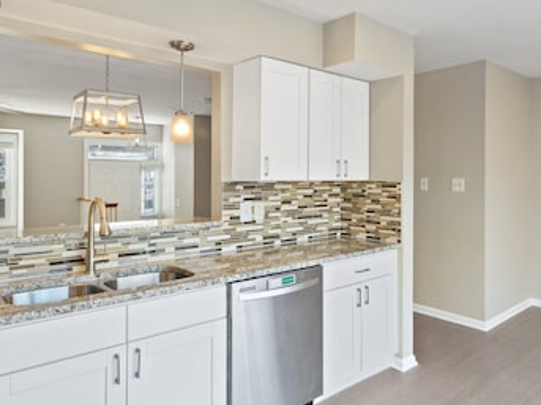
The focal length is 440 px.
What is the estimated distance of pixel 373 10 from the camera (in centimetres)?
271

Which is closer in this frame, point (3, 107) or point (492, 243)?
point (3, 107)

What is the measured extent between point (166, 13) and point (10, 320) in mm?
1561

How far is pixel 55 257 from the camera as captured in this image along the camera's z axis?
100 inches

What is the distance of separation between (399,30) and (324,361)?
7.56 feet

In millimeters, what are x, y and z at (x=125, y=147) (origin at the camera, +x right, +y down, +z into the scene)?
(-986, -403, 3380)

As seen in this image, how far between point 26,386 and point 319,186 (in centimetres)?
223

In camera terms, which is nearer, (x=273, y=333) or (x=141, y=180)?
(x=273, y=333)

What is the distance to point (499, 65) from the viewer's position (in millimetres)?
3743

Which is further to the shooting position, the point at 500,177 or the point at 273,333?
the point at 500,177

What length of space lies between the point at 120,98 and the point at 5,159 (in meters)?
0.79

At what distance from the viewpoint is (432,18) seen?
2.76 m

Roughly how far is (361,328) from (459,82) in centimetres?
246

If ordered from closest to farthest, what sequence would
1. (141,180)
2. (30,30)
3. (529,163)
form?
(30,30) → (141,180) → (529,163)

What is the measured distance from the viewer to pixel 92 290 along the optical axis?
243 cm

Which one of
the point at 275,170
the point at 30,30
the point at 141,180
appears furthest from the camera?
the point at 141,180

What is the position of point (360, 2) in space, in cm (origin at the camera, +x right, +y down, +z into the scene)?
(56, -124, 261)

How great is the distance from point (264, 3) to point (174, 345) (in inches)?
78.3

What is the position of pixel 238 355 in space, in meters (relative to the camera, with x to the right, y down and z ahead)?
(-0.14, 0.77, 2.38)

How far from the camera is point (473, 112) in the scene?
12.2ft

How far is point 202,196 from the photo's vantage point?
130 inches

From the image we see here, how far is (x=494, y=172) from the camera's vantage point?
3.74m

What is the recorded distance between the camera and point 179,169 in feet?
11.4
